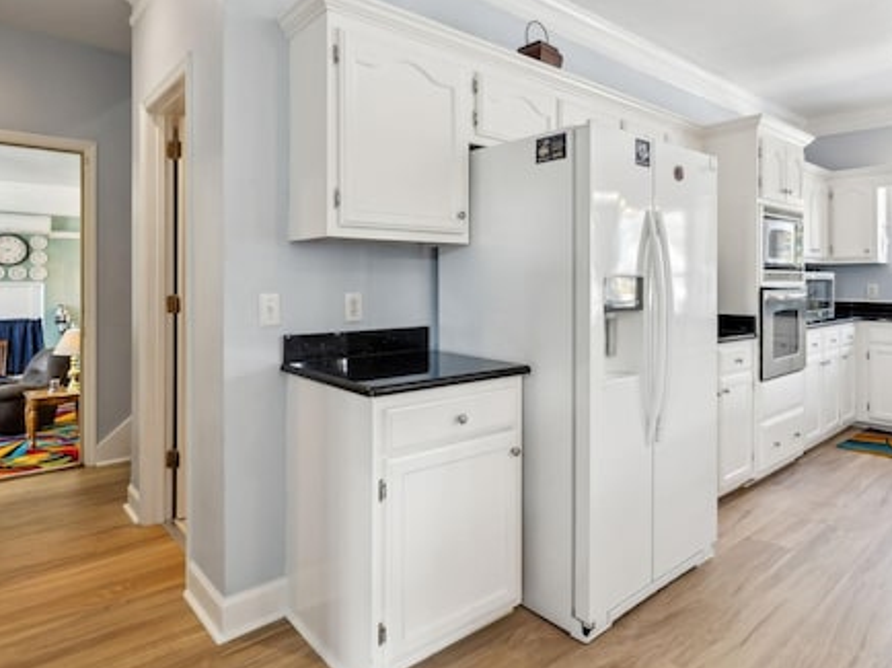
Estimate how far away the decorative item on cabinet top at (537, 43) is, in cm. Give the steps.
Endpoints: (517, 48), (563, 64)
Real span ≈ 22.4 cm
Span in the image = sqrt((563 - 517)^2 + (64 - 48)^2) = 49 px
Focal length ≈ 610 px
Distance from the camera = focal length * real span / span in the image = 610 * 22.4 / 49 = 278.9 cm
